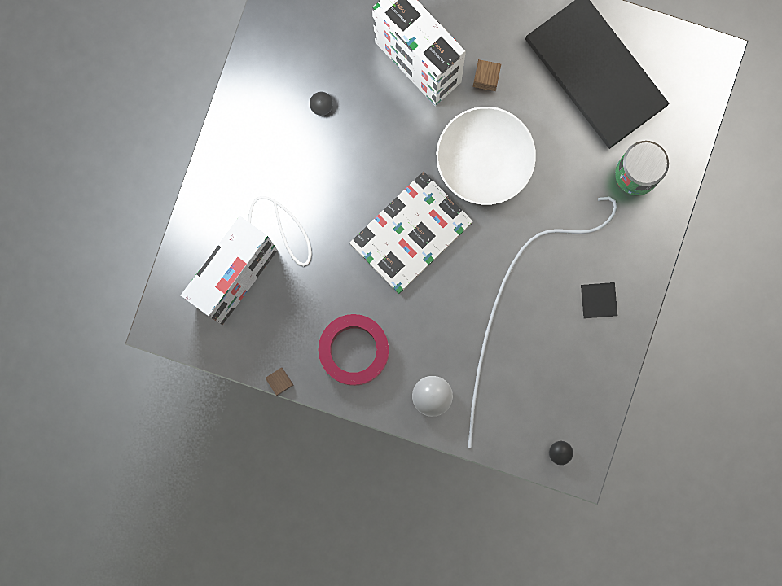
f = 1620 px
With pixel (544, 24) set to zero depth, pixel (415, 452) sits at 0.8 m.
The block near (279, 381) appears at a camera distance of 2.7 m.
In camera coordinates, the box near (596, 71) has a depth of 2.7 m.
Comparing pixel (153, 239) and pixel (588, 41), the more distant object is pixel (153, 239).
The photo places pixel (639, 92) at a depth of 2.7 m.
Along the camera's viewing axis, pixel (318, 575) is 3.5 m out.
Pixel (732, 120) is at a depth of 3.6 m.
